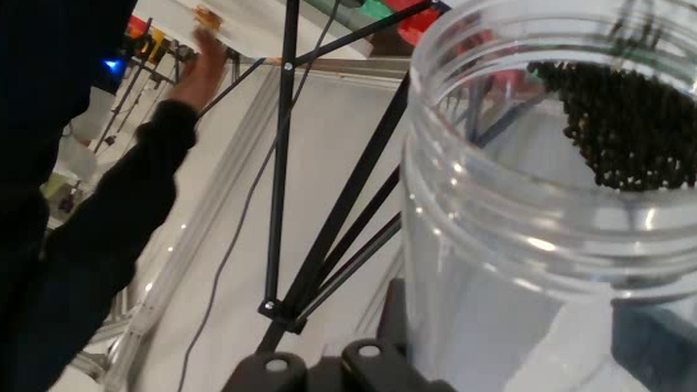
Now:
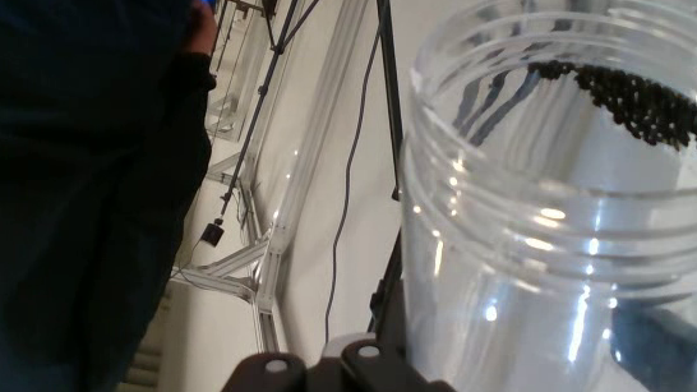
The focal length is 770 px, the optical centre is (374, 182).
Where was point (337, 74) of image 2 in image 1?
[237, 163]
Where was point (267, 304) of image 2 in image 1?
[115, 387]
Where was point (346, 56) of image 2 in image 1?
[250, 147]
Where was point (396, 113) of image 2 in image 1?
[276, 226]
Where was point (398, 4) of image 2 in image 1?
[308, 110]
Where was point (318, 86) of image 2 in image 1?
[216, 170]
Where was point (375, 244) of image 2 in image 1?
[241, 343]
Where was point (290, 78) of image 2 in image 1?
[190, 156]
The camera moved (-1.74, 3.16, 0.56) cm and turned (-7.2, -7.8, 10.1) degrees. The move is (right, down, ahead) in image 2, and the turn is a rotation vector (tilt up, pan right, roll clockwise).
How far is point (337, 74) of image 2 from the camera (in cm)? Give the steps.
Match in image 1: (237, 163)
Lens distortion: small
Corrected for the turn = (237, 163) rotated by (7.2, 7.8, -10.1) degrees = (332, 82)
Disparity in y = 82 - 74 = 8 px, too small to triangulate
Depth by eye ≈ 317.2 cm
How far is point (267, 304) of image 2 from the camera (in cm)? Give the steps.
Match in image 1: (115, 387)
Lens distortion: small
Corrected for the turn = (115, 387) rotated by (7.2, 7.8, -10.1) degrees = (261, 312)
Disparity in y = 312 - 304 = 8 px, too small to triangulate
Depth by eye ≈ 379.8 cm
